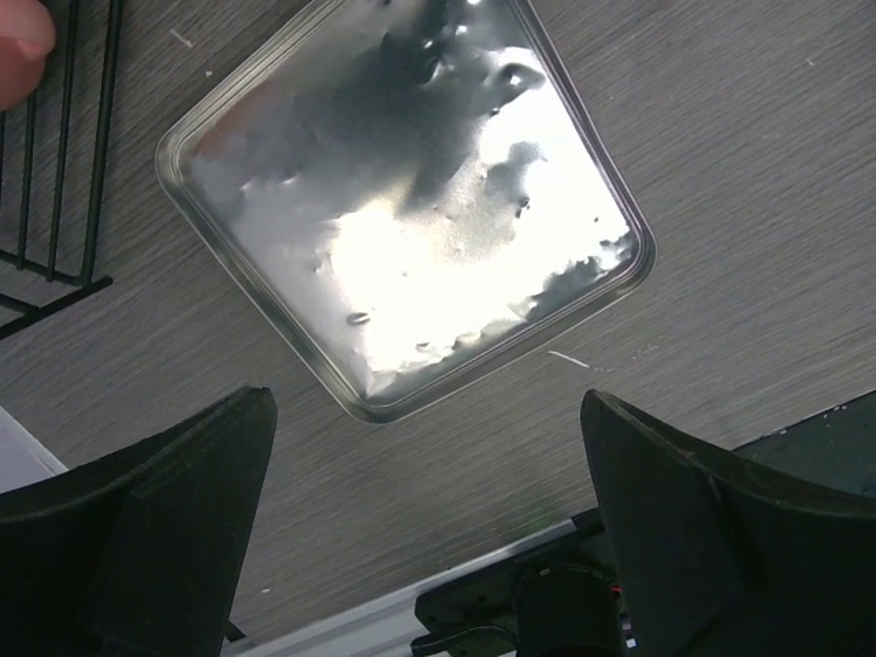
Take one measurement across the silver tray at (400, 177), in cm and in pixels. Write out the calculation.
Physical size ≈ 19.0 cm
Opposite edges: (236, 281), (573, 89)
Size in pixels = sqrt((573 - 236)^2 + (281 - 89)^2) = 388 px
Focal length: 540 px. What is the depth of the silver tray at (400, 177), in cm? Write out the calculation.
Depth = focal length * physical size / size in pixels = 540 * 19.0 / 388 = 26.4 cm
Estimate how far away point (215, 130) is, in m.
0.255
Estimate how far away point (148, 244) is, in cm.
28.2
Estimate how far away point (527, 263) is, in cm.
27.1
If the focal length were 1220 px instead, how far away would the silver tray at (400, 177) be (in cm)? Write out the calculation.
Depth = focal length * physical size / size in pixels = 1220 * 19.0 / 388 = 59.7 cm
